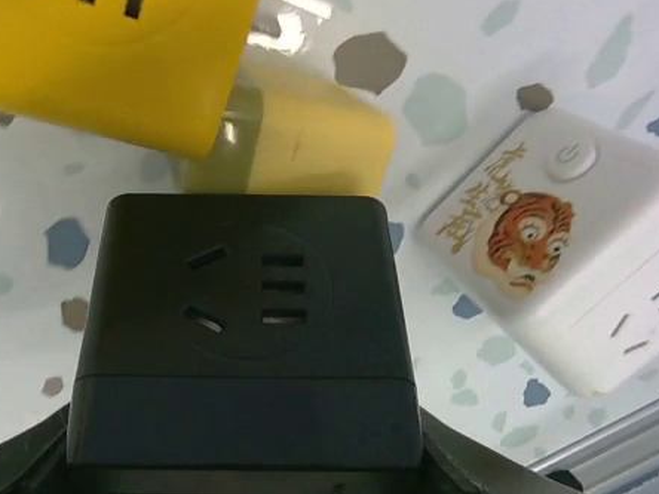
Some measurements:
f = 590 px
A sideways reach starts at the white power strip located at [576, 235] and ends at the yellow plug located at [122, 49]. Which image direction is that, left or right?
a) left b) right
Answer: a
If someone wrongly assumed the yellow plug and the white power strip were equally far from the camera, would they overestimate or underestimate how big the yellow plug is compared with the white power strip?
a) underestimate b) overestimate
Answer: b
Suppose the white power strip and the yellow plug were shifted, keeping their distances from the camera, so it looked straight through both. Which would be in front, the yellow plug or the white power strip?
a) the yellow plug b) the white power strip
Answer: a
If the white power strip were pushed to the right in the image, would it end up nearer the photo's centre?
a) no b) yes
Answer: a
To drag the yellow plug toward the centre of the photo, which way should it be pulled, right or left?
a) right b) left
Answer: a
